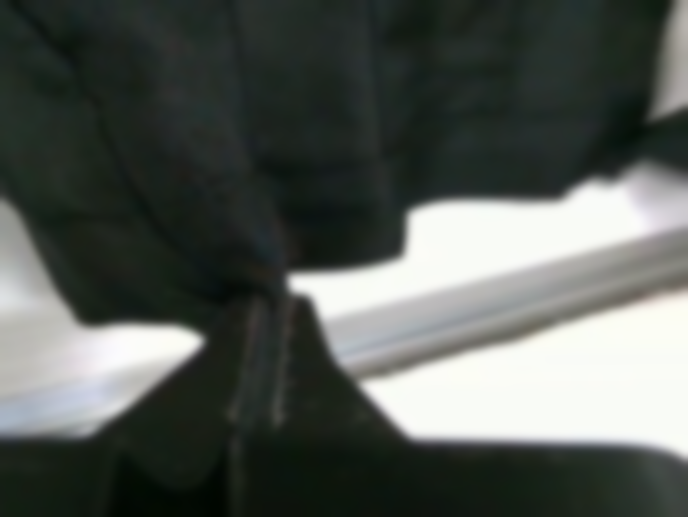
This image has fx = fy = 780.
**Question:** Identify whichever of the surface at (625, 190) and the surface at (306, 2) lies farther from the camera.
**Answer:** surface at (625, 190)

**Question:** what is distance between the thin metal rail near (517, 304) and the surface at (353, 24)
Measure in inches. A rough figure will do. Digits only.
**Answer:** 6

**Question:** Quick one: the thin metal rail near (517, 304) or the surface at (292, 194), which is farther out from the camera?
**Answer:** thin metal rail near (517, 304)

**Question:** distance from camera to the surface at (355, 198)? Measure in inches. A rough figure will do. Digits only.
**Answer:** 11

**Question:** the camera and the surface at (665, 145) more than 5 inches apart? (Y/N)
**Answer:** Y

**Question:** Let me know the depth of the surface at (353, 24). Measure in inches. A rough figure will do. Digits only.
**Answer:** 10

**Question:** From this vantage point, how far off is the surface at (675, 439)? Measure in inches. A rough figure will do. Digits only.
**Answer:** 17

